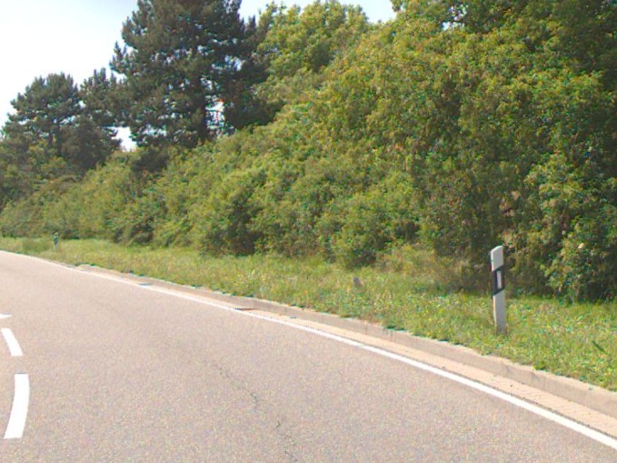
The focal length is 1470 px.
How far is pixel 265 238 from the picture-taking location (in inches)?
1719

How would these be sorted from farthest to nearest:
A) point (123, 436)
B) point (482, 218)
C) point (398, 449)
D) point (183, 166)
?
point (183, 166)
point (482, 218)
point (123, 436)
point (398, 449)

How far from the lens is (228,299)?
85.9 ft

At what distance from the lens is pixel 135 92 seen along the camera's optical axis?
67.7 meters

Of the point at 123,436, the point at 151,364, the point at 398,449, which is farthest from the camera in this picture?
the point at 151,364

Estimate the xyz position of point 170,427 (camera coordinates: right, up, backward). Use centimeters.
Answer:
(-100, -135, -1075)

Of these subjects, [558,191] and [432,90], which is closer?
[558,191]

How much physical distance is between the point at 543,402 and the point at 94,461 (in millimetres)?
4007

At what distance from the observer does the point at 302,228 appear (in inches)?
1535

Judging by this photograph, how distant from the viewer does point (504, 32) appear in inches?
988

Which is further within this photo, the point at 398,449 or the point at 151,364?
the point at 151,364

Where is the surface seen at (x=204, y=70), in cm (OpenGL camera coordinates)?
(-472, 694, -6671)

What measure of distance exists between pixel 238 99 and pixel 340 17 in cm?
761

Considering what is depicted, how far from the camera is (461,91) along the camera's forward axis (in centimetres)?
2601

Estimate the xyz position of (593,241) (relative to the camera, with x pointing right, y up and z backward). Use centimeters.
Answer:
(438, -15, -2236)

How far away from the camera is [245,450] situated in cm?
961

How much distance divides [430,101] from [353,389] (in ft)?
39.1

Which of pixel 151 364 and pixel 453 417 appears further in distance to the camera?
pixel 151 364

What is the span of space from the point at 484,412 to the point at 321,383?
2465mm

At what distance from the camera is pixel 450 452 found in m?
9.37

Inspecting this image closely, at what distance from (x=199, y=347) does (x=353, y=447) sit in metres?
7.56

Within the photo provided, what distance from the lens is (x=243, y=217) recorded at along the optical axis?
44017mm

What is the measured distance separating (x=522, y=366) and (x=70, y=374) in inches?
172
